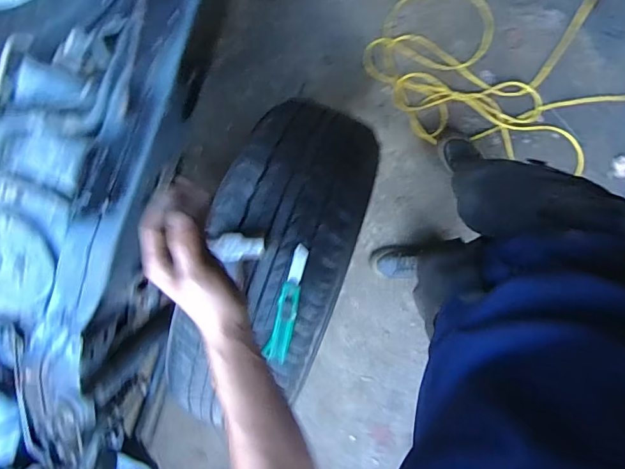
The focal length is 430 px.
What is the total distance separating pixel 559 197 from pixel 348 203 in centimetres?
33.2

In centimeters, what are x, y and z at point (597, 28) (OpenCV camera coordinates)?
(86.3, -62.3, 128.5)

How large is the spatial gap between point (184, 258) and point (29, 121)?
42.5 cm

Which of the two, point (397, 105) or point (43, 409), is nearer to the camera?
point (43, 409)

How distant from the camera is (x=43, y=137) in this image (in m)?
0.65

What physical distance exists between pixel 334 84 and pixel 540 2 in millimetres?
653

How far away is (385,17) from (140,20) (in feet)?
2.96

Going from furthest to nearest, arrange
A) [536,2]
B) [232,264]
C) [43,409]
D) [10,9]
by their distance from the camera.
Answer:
1. [536,2]
2. [10,9]
3. [43,409]
4. [232,264]

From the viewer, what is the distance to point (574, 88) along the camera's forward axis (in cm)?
133.0

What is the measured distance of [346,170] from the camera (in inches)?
31.35

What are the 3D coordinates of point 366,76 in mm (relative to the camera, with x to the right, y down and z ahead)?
(173, -501, 1367)

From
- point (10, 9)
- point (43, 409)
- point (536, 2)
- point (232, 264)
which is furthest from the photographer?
point (536, 2)

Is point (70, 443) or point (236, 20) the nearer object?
point (70, 443)

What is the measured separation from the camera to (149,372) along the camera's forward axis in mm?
1126

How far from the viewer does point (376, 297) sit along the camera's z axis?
1.50 metres

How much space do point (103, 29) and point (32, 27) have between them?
0.29 metres

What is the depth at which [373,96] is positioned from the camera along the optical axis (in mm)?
1383

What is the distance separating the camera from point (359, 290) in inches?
59.13

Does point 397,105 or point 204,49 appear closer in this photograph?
point 204,49

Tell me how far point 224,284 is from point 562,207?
1.371 ft

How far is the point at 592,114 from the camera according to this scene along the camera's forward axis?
1.34 meters

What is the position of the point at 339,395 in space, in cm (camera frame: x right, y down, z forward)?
(10.1, 59.5, 160.0)

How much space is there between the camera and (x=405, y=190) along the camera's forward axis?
4.668 ft
